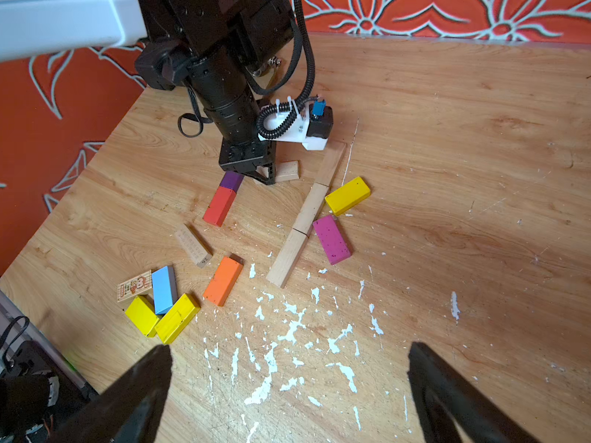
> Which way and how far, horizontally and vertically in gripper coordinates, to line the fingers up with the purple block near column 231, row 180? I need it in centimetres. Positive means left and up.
[10.5, -5.0]
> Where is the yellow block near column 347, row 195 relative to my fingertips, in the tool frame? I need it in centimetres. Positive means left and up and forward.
[-7.8, -4.7, 27.0]
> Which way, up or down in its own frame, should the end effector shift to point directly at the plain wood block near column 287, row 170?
down
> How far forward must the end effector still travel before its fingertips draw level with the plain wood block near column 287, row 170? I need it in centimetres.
33.4
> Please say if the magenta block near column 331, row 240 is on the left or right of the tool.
right
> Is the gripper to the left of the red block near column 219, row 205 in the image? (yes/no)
no
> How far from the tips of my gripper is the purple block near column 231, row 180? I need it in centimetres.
35.9
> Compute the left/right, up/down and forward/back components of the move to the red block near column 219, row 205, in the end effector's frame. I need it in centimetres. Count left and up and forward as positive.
[12.1, -8.0, 30.9]
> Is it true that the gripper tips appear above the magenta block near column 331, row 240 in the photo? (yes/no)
no
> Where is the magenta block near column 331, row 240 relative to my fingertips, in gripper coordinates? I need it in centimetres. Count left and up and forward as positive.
[-5.3, -8.9, 22.5]
